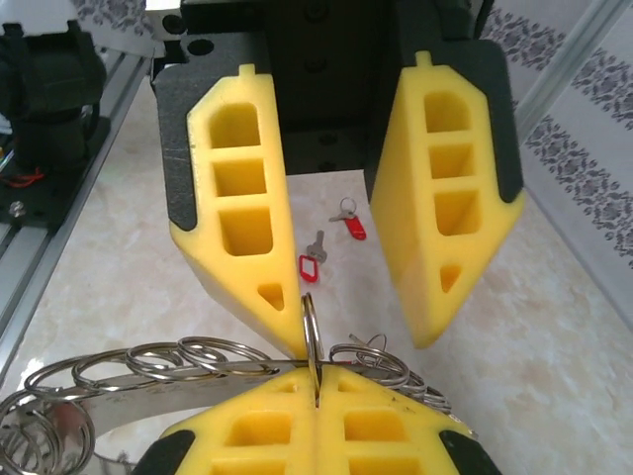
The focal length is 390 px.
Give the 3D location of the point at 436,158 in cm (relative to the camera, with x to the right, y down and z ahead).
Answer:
(2.8, -2.0, 9.2)

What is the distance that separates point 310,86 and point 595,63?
0.808 m

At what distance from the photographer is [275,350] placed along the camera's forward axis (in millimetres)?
352

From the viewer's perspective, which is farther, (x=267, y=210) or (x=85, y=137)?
(x=85, y=137)

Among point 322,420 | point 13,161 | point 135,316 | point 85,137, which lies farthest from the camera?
point 85,137

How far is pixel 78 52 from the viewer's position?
0.341m

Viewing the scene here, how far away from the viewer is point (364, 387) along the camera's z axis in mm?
79

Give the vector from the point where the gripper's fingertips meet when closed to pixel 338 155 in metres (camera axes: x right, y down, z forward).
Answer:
(0.007, -0.067, 0.051)

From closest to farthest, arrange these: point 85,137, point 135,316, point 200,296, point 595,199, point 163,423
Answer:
point 163,423
point 135,316
point 200,296
point 85,137
point 595,199

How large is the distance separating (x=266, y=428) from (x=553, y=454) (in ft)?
1.343

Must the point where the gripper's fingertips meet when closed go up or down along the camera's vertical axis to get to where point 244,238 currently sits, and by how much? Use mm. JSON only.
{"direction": "up", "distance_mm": 36}

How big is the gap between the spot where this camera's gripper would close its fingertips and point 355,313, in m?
0.323

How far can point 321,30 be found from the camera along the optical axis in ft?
0.333

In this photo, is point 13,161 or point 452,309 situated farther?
point 13,161

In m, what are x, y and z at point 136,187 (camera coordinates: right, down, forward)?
(-0.205, -0.062, 0.442)

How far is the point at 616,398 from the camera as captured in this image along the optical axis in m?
0.439

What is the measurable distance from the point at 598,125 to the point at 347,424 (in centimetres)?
80.7

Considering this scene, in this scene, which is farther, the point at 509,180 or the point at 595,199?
the point at 595,199

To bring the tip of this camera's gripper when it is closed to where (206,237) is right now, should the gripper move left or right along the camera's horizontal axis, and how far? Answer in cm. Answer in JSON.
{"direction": "left", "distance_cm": 2.4}

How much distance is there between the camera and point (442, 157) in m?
0.092

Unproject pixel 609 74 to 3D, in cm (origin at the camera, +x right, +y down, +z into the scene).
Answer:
(50.5, -28.7, 66.3)

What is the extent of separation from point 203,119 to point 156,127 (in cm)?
50.3

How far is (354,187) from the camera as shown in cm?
57.6

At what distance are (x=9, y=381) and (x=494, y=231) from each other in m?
0.335

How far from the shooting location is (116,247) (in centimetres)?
37.8

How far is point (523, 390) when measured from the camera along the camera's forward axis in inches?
16.01

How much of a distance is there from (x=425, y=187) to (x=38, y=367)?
322 millimetres
